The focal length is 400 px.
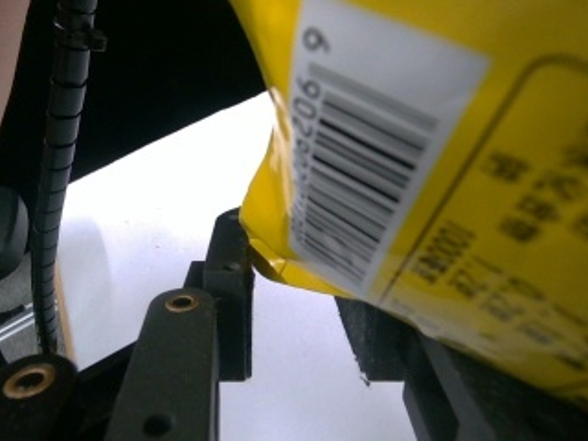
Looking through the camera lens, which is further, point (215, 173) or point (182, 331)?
point (215, 173)

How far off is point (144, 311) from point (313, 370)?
0.111 m

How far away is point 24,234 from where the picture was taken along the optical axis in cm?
22.6

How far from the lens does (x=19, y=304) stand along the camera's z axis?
1.163 metres

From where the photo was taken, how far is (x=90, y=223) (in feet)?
0.999

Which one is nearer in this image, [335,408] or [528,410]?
[528,410]

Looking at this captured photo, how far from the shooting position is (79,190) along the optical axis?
0.336m

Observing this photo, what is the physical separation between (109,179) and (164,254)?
118 millimetres

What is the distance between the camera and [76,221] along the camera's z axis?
1.014 feet

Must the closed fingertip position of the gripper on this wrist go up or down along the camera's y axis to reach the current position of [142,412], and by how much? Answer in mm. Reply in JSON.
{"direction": "down", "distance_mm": 17}

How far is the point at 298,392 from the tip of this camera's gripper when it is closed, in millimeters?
110

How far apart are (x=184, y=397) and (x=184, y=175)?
0.288m

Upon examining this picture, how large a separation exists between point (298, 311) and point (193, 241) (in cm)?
9.4

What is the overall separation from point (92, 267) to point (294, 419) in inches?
7.02

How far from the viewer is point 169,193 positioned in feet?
1.016

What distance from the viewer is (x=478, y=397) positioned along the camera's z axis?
0.183 feet

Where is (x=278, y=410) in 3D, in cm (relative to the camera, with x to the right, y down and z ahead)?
(-0.8, 9.0, 18.9)

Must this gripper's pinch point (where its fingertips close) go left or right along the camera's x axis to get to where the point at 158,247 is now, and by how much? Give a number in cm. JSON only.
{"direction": "left", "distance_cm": 9.5}

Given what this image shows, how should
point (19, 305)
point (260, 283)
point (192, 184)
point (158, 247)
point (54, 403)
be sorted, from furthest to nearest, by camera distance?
point (19, 305) > point (192, 184) > point (158, 247) > point (260, 283) > point (54, 403)

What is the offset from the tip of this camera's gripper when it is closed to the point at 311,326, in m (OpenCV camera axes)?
(0.009, 0.050, 0.102)

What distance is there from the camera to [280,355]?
207 millimetres

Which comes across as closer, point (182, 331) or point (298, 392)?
point (182, 331)

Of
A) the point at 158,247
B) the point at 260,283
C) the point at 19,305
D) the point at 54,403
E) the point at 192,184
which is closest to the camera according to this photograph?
the point at 54,403

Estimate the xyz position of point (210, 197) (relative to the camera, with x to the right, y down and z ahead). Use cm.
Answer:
(-6.4, -1.7, 29.9)

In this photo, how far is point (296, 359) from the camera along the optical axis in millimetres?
204

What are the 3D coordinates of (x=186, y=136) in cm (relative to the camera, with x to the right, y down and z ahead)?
(-9.9, -7.7, 36.0)
